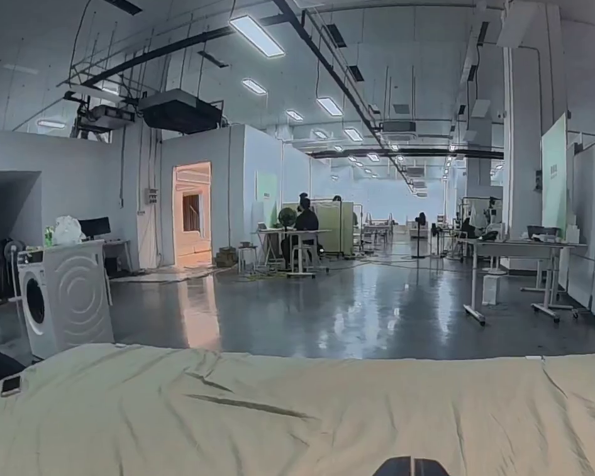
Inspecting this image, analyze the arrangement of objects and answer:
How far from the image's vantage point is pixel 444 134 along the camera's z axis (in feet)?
23.954

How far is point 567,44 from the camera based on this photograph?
4.935 metres

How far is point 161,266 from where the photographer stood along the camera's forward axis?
26.261 ft

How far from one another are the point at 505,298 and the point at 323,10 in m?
5.980

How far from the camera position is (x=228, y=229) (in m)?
7.698

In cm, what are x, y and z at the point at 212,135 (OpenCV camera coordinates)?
(-195.6, -227.1, 785.6)

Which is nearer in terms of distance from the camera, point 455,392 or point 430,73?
point 455,392

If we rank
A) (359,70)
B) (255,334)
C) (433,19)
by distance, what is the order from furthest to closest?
(359,70), (433,19), (255,334)

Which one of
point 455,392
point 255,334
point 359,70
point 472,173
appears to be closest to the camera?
point 455,392

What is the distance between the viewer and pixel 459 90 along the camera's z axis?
6.969 meters

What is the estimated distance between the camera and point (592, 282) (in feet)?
8.733

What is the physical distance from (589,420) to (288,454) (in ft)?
1.903

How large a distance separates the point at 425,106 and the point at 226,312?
639.7cm

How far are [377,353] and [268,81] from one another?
7.096m

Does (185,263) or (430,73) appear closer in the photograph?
(430,73)

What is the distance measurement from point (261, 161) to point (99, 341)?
588.3cm

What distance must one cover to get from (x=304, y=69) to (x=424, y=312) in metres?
6.013

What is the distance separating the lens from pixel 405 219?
274.32 inches

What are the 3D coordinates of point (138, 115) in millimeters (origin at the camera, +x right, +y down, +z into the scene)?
(-3651, -2774, 7500)

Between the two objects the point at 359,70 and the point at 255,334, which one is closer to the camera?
the point at 255,334

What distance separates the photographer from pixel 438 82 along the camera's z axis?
7.160 m

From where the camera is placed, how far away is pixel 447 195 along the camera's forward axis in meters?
6.768

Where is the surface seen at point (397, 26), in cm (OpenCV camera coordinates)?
(158.6, -420.9, 617.1)
